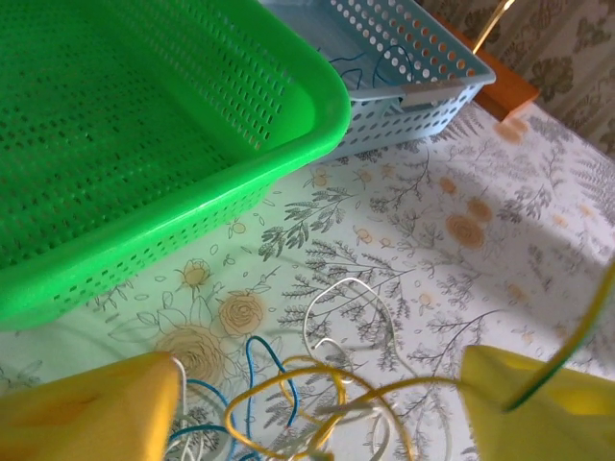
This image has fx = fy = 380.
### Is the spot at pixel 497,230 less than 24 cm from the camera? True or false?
false

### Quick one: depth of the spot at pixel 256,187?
17.4 cm

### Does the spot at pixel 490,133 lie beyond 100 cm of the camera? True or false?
false

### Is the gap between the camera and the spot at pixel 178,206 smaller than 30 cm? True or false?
true

